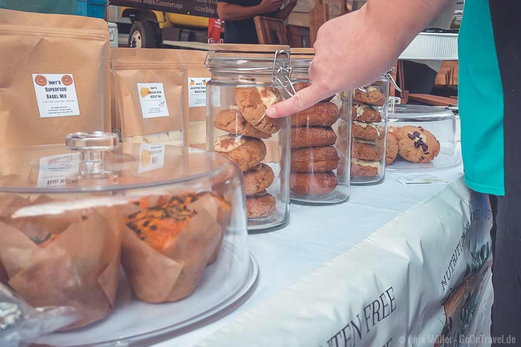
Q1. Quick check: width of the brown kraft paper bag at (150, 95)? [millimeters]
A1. 124

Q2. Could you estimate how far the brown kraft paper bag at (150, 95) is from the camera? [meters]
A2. 1.215

